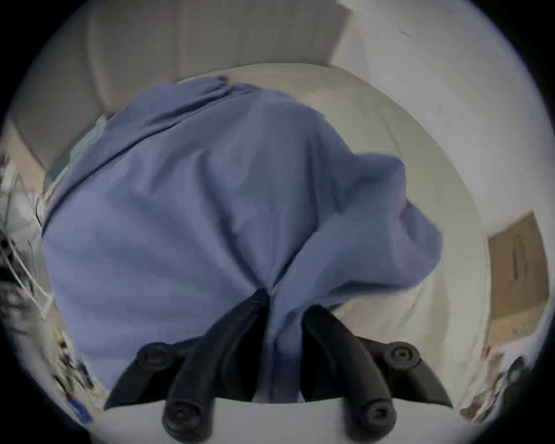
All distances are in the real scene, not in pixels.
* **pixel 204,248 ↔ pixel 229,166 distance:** 76 mm
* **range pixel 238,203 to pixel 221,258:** 47 mm
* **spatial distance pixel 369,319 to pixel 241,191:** 160 mm
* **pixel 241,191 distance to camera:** 135 mm
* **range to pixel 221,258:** 113 mm
